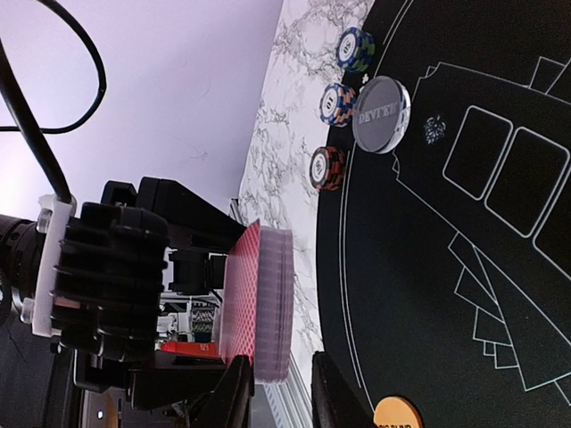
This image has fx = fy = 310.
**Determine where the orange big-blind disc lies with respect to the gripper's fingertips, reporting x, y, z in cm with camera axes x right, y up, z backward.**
(7.9, -8.5, -7.5)

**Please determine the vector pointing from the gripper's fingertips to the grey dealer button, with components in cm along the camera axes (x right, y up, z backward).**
(7.5, 12.3, -11.8)

